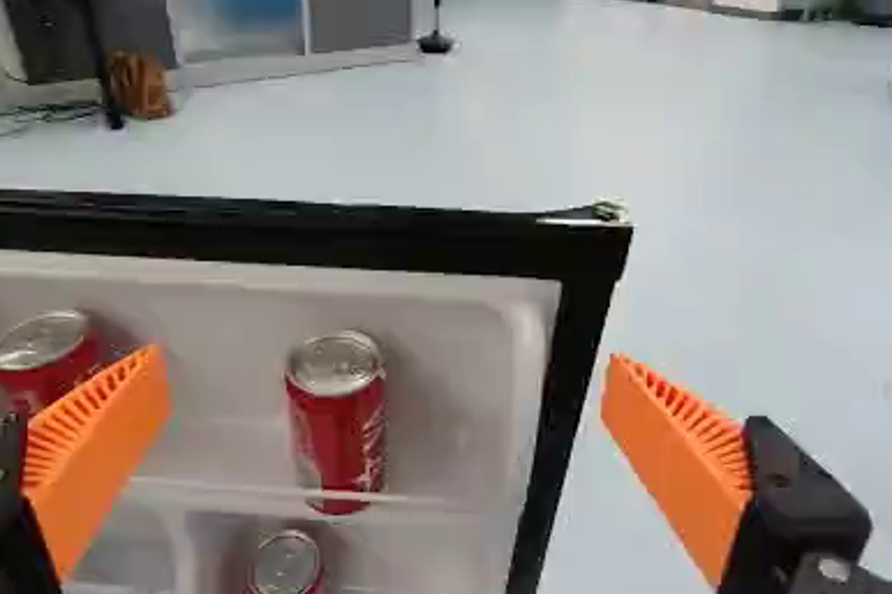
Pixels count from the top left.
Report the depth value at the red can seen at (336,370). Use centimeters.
roughly 31.8 centimeters
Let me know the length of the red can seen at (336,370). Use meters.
roughly 0.095 meters
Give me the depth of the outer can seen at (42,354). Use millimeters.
roughly 316 millimeters
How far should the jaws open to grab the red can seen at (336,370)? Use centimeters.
roughly 5.3 centimeters
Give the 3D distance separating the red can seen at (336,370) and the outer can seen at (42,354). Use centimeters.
roughly 16.8 centimeters
